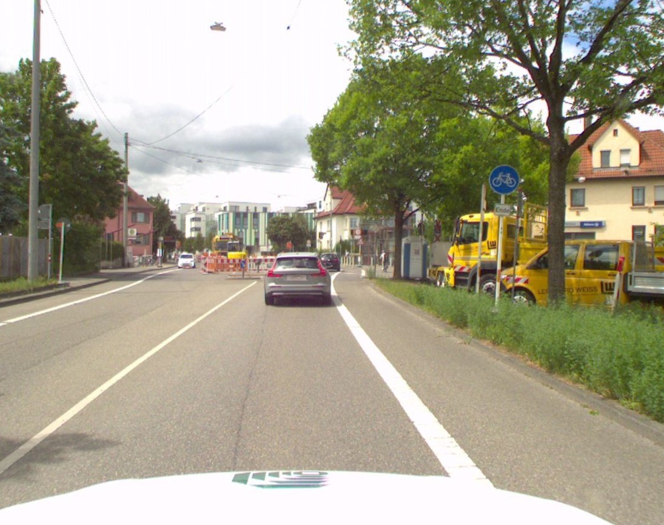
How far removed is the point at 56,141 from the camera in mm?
30260

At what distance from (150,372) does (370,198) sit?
841 inches

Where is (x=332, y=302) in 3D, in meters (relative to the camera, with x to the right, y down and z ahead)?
(-0.08, 1.14, 17.17)

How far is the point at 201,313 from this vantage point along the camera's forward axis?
1416 centimetres

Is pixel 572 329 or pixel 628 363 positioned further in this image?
pixel 572 329

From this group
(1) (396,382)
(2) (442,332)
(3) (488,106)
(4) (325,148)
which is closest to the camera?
(1) (396,382)

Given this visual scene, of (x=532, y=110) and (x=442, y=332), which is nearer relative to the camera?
(x=442, y=332)

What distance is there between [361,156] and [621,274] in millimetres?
16083

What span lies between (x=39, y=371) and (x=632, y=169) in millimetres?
47779

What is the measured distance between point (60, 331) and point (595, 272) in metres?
11.5

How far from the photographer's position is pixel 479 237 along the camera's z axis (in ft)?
49.8

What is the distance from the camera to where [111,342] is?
32.0 feet

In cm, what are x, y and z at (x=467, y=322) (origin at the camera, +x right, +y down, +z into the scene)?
(219, 98, 1012)

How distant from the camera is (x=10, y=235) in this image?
23862 mm

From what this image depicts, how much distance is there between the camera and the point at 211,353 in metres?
8.69

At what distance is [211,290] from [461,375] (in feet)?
53.3

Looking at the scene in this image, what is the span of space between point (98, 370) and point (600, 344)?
19.7 feet

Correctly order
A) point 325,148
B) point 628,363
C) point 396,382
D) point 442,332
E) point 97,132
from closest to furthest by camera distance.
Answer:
point 628,363 → point 396,382 → point 442,332 → point 325,148 → point 97,132

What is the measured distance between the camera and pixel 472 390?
6494mm

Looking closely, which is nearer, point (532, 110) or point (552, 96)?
point (552, 96)

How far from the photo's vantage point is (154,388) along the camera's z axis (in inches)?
256

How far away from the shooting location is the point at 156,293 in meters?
21.0

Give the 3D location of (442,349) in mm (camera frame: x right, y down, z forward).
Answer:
(1602, 1292, 9099)
